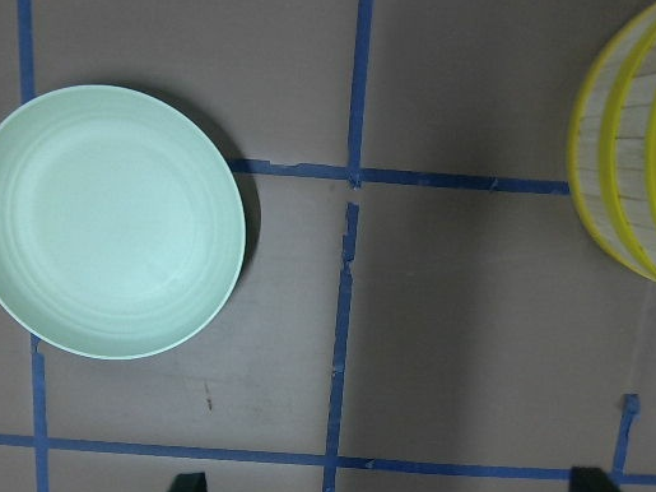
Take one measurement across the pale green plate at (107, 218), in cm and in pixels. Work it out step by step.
True span ≈ 20.0 cm
Edge pixels: (105, 87), (105, 357)
Span in the image = 357 − 87 = 270 px
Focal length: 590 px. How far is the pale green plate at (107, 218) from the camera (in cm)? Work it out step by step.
Distance from the camera = focal length × true span ÷ span in the image = 590 × 20.0 ÷ 270 = 43.7 cm
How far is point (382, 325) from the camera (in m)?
0.474
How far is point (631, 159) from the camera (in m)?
0.348
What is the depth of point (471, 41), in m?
0.425
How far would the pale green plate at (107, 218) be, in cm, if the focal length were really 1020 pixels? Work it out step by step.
Distance from the camera = focal length × true span ÷ span in the image = 1020 × 20.0 ÷ 270 = 75.6 cm
